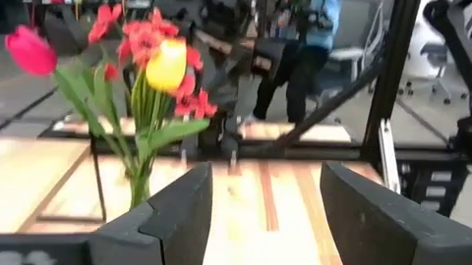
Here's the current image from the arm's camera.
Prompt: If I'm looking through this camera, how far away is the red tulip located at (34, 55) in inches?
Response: 11.8

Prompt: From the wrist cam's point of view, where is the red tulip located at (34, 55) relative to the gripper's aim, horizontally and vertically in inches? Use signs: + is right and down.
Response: [-8.1, -0.4]

